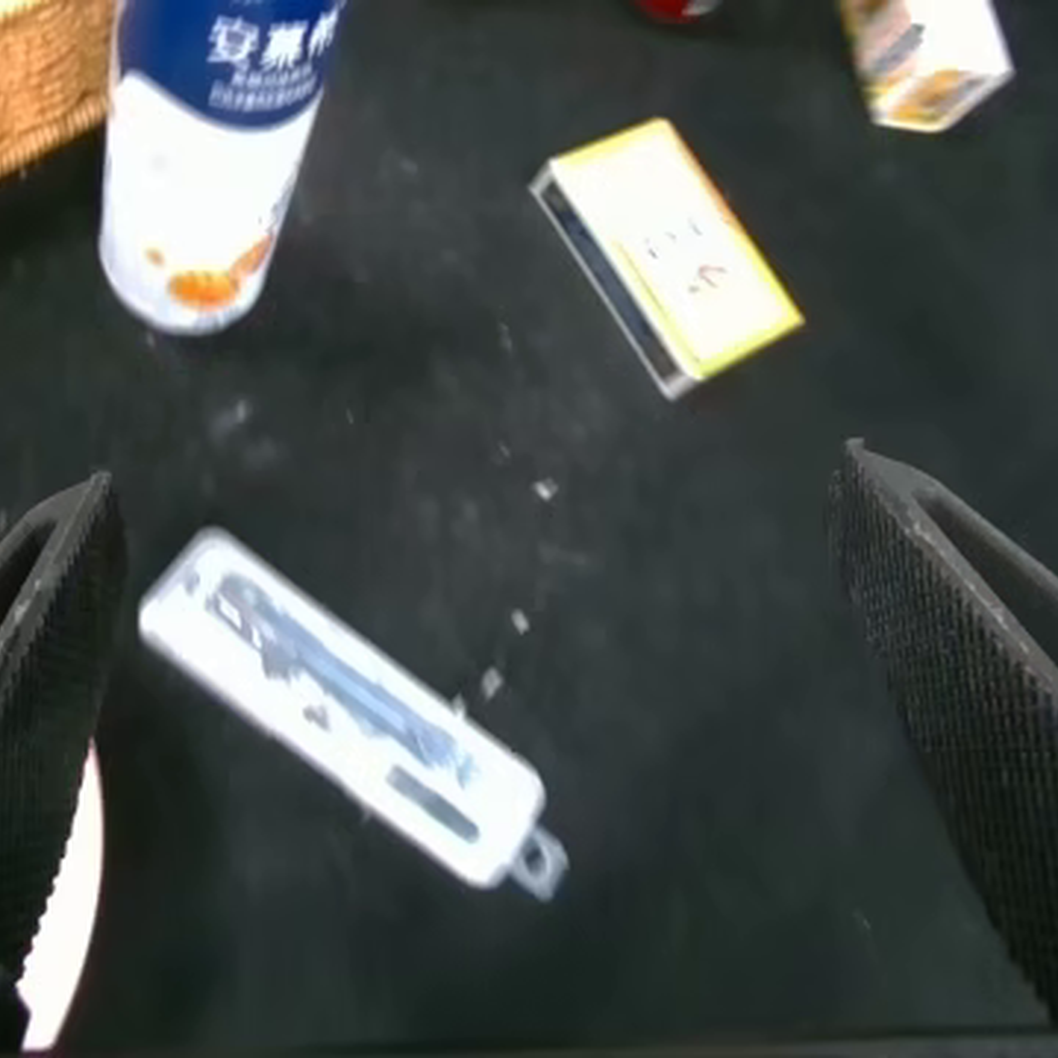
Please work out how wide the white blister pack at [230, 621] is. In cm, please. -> 3.6 centimeters
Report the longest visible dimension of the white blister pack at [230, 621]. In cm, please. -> Approximately 14.6 centimeters.
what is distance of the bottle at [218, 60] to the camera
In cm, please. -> 19.1 centimeters or so.
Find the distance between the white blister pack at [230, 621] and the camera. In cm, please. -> Its depth is about 26.6 centimeters.
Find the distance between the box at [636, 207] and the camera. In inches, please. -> That's 13.9 inches.
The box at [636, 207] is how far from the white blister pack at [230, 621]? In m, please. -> The distance is about 0.217 meters.
